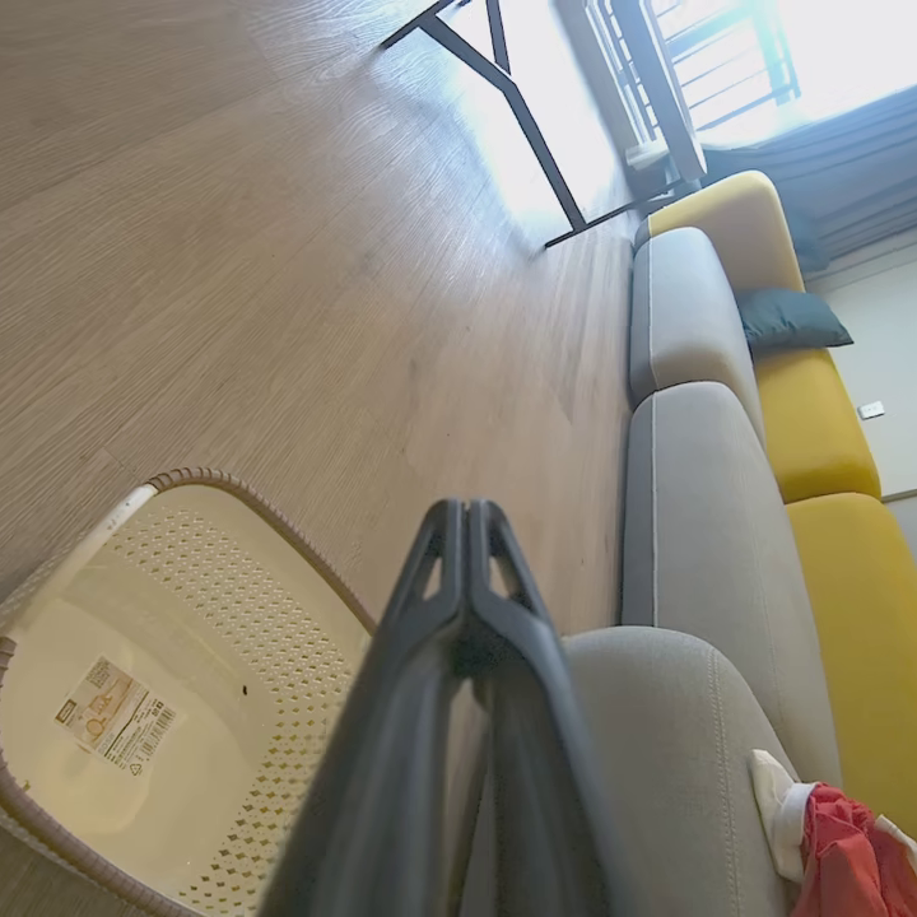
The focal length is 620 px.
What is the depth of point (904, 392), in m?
2.69
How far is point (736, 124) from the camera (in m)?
3.54
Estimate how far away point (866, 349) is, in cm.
300.5
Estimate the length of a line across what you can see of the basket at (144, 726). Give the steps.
Physical span ~ 23.8 cm
Edge pixels: (51, 857), (288, 524)
Apparent span = sqrt((288 - 51)**2 + (857 - 524)**2) = 409 px
